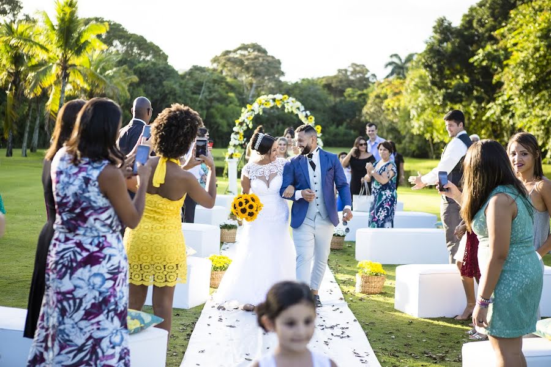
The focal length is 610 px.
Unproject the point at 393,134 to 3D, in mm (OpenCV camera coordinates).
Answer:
(11900, -4914, 62062)

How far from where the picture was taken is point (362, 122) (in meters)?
71.1

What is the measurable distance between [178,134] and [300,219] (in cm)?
280

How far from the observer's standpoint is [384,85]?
66000 millimetres

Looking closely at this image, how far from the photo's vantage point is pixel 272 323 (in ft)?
9.04

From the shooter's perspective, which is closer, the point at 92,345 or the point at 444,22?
the point at 92,345

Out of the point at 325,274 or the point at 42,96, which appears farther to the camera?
the point at 42,96

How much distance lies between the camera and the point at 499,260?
3682 mm

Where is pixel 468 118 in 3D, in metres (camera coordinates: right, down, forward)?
(10.64, -3.60, 33.97)

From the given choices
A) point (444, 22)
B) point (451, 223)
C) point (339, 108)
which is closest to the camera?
point (451, 223)

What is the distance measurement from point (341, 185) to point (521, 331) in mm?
3633

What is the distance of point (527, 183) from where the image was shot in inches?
199

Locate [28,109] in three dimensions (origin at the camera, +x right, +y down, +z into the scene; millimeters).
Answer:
(-18588, -5597, 46250)

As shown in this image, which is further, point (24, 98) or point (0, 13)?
point (0, 13)

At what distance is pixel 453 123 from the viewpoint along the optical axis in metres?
7.86

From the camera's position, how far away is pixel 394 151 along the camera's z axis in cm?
1184

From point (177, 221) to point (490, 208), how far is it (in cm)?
231

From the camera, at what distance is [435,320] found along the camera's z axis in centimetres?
705

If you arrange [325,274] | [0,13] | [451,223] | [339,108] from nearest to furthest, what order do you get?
[451,223]
[325,274]
[0,13]
[339,108]

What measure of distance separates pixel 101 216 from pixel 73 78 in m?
36.7

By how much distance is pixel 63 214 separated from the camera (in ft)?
11.2

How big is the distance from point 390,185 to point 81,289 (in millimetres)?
8087

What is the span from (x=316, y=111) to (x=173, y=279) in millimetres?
69075
